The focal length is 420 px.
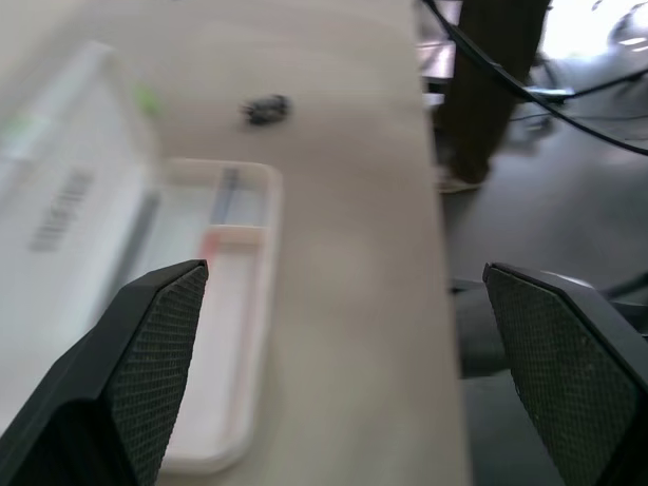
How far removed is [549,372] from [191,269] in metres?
0.075

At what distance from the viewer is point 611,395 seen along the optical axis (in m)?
0.062

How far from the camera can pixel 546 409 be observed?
7.6cm

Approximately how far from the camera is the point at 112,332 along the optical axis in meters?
0.064

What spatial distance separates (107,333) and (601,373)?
77mm

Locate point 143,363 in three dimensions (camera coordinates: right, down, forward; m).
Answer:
(-0.029, 0.019, 0.066)

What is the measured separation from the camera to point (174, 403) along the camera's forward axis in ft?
0.258

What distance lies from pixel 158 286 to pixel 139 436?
0.026m

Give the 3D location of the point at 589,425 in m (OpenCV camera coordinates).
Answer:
(0.042, 0.029, 0.066)

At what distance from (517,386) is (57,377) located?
8.5cm

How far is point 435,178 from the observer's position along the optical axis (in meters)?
0.344

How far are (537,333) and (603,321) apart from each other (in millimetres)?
14

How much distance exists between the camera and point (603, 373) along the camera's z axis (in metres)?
0.064

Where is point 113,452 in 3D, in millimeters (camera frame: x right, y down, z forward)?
(-31, 31, 59)

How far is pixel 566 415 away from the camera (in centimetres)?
7.1

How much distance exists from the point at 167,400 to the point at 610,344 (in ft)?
0.245

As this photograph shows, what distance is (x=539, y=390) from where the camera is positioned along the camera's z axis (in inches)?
3.09

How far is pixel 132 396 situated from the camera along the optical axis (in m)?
0.062
